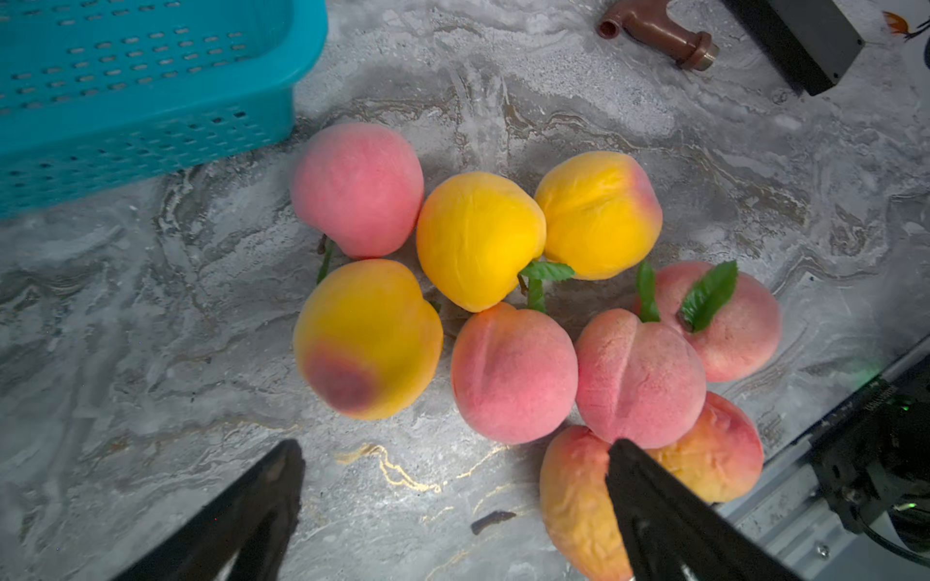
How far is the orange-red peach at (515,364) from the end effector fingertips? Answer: Approximately 8.3 centimeters
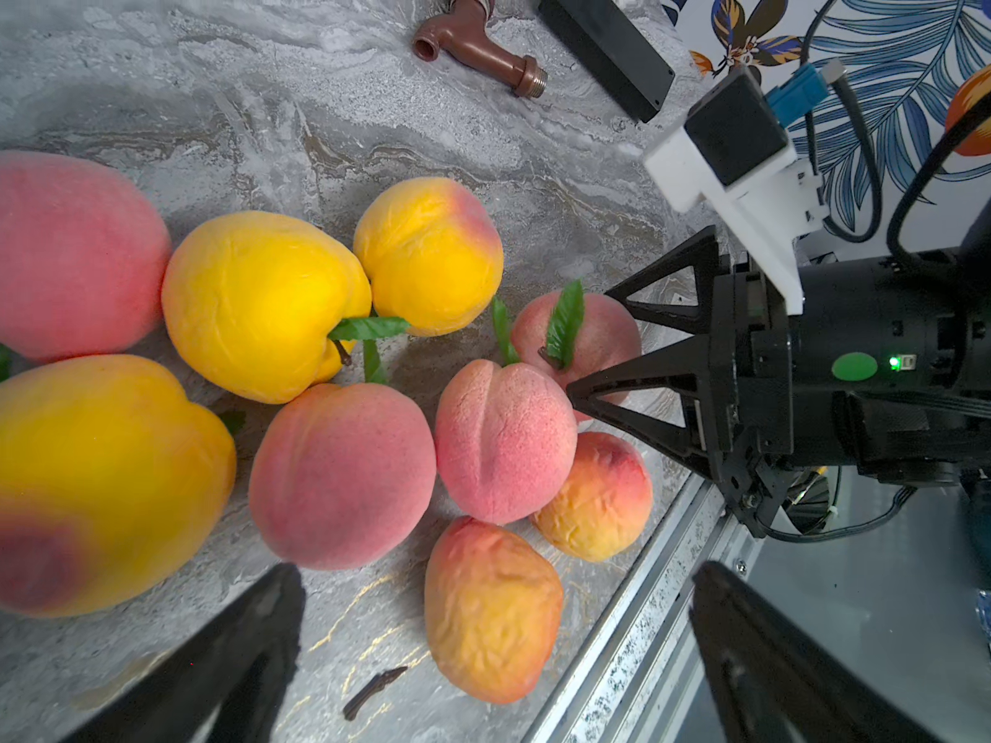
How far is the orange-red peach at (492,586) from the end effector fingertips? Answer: Approximately 10.5 centimeters
